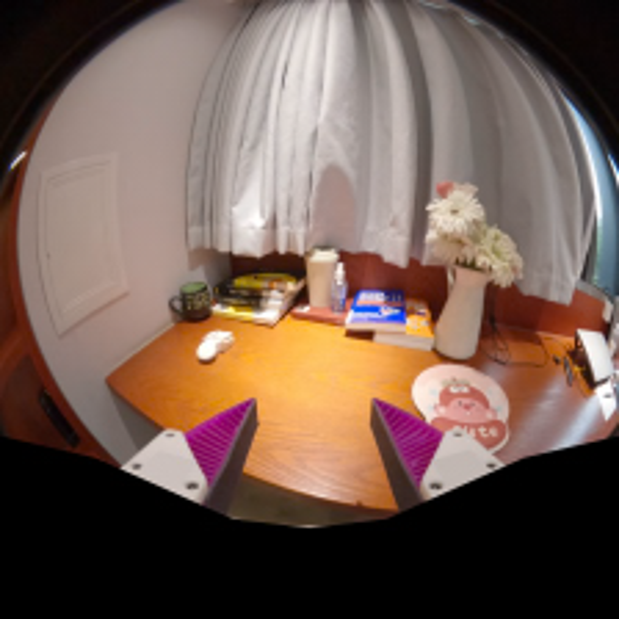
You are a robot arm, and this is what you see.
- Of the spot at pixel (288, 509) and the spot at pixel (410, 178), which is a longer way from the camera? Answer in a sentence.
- That would be the spot at pixel (288, 509).
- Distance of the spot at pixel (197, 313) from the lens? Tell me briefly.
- 25.2 inches, roughly.
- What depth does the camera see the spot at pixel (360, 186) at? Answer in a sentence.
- It's roughly 22.1 inches from the lens.
